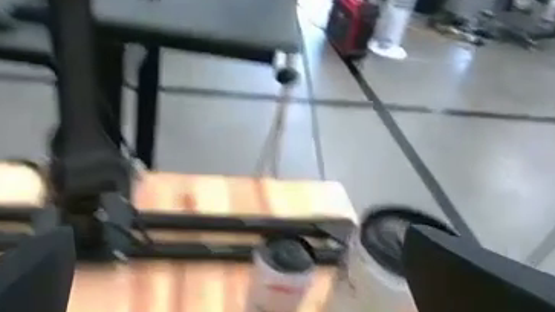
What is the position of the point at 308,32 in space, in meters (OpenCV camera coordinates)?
(0.218, -0.938, 3.853)

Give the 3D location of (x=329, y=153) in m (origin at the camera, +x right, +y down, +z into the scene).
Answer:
(0.248, -0.010, 2.534)

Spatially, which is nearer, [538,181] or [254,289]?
[254,289]

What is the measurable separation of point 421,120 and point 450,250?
3.063 m

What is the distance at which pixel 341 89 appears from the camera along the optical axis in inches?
125.43

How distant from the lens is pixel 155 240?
0.639 metres

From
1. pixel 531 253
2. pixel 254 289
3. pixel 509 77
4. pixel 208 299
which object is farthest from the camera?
pixel 509 77

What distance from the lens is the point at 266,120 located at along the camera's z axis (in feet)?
8.824

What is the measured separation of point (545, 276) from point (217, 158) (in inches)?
88.36

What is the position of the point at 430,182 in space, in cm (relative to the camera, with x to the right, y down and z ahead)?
(71.1, 12.9, 248.1)

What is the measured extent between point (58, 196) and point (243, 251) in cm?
25.0

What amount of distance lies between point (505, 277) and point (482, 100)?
11.738ft

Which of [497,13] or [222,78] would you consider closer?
[222,78]

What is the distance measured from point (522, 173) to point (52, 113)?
7.919 ft

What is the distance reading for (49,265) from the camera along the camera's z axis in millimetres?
84

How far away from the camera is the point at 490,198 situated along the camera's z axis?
8.218ft

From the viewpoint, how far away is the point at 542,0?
4.744m

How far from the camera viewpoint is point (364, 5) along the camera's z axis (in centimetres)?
344.3

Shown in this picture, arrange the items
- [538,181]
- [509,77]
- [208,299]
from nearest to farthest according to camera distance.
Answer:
[208,299] → [538,181] → [509,77]

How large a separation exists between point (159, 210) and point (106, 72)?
16.54 inches

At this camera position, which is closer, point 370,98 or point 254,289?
point 254,289

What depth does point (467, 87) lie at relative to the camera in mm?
3538

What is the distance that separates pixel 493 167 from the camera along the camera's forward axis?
2.739m
